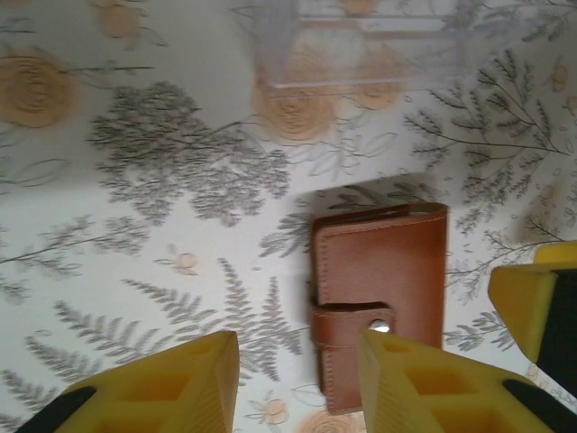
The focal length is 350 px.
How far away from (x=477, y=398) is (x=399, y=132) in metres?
0.145

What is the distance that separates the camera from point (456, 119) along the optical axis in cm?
18.9

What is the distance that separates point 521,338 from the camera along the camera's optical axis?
0.133m

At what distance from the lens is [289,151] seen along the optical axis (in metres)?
0.167

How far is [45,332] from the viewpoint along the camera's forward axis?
153mm

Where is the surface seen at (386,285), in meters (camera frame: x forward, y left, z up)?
(0.171, -0.046, -0.033)

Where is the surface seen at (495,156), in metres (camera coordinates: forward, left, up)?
(0.202, -0.118, 0.035)

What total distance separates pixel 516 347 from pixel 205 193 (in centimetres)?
23.7

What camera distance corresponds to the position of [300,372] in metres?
0.196

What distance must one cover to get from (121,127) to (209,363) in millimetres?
112

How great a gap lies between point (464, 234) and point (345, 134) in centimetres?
9.8

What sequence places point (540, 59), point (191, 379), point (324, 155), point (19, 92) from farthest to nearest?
1. point (540, 59)
2. point (324, 155)
3. point (19, 92)
4. point (191, 379)

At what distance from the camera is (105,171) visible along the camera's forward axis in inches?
5.75

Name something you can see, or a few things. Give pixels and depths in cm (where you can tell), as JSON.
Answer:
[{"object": "clear plastic box", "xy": [361, 46]}, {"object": "card holder", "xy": [379, 302], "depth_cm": 17.2}]

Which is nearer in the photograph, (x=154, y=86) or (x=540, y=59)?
(x=154, y=86)

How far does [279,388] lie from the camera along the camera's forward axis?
0.637ft

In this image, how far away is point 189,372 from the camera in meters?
0.070

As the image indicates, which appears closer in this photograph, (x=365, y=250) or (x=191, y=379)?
(x=191, y=379)
